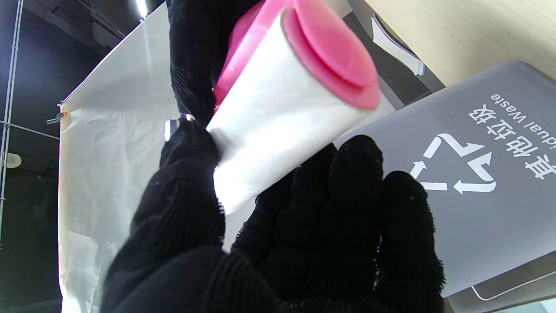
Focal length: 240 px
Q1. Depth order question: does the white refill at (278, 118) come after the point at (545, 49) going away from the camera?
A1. no

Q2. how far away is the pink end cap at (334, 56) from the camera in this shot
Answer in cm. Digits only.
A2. 7.0

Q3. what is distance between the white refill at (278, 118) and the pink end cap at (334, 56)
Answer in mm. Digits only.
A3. 27

